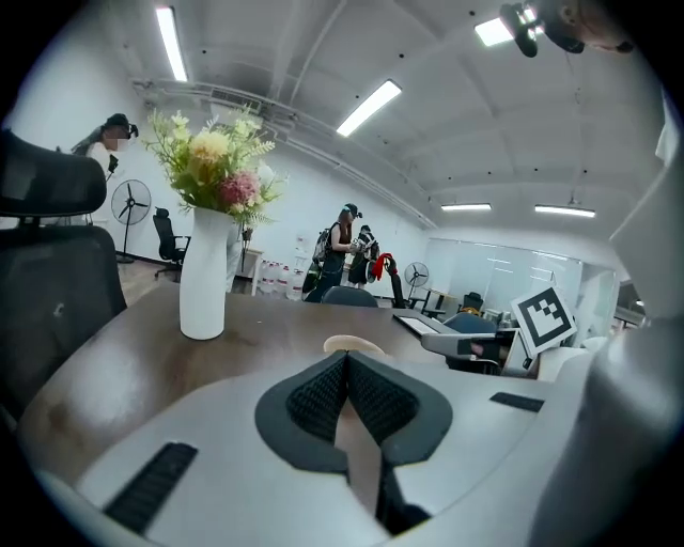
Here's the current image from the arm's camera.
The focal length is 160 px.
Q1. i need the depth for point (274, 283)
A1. 272.4 cm

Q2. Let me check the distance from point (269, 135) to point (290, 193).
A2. 124.1 cm

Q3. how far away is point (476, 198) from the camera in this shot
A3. 339.1 cm

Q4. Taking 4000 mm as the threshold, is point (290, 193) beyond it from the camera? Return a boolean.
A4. False

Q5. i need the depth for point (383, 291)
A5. 441.3 cm

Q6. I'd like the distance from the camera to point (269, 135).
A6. 233.8 cm

